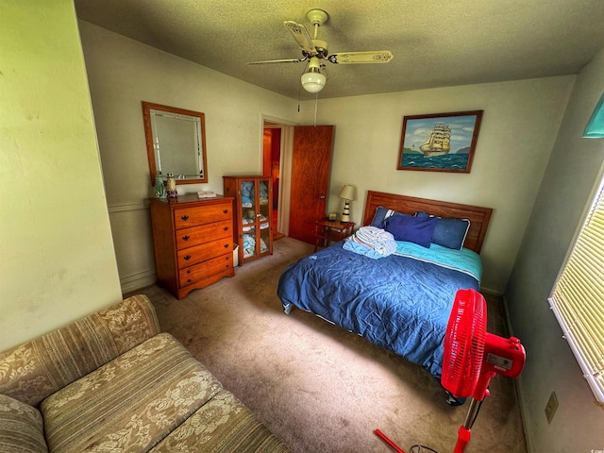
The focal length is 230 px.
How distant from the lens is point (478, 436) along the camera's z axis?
1338mm

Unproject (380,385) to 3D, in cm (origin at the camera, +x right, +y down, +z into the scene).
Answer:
(56, 112, 162)

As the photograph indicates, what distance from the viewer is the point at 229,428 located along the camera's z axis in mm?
955

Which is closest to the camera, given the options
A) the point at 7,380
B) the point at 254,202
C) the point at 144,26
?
the point at 7,380

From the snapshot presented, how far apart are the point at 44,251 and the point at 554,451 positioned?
8.76 ft

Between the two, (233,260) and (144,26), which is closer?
(144,26)

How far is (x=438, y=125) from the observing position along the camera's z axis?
9.34 ft

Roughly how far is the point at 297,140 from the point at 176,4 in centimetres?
251

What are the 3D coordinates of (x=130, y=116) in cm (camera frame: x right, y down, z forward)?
(-165, -106, 222)

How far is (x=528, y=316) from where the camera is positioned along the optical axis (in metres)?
1.82

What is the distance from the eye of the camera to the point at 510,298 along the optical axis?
97.2 inches

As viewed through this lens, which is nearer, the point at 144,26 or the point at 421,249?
the point at 144,26

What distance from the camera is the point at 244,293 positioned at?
263 cm

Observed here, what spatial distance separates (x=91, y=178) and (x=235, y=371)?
1544mm

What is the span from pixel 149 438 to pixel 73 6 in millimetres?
1996

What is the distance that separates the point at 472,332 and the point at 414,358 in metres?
0.97

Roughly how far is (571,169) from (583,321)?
1.35m

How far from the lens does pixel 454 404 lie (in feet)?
4.79

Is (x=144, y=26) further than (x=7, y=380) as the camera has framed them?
Yes

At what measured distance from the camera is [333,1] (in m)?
1.42

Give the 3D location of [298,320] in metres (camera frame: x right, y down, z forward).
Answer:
(-0.03, 0.91, 2.24)

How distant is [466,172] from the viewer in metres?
2.76

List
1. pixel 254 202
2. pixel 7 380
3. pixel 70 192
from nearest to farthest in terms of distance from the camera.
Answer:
pixel 7 380 → pixel 70 192 → pixel 254 202
